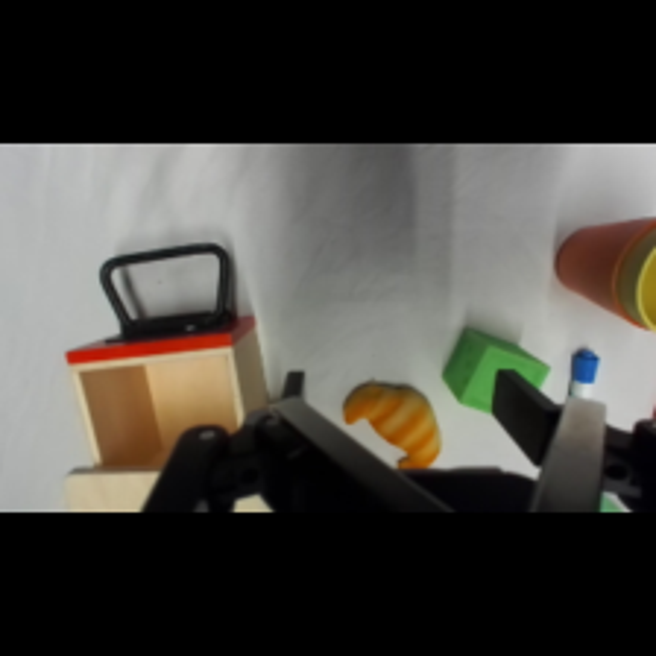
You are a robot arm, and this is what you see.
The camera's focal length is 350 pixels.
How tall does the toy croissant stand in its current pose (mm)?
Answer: 28 mm.
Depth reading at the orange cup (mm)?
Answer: 270 mm.
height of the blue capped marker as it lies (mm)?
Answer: 15 mm.
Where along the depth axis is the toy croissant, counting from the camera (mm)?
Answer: 331 mm.
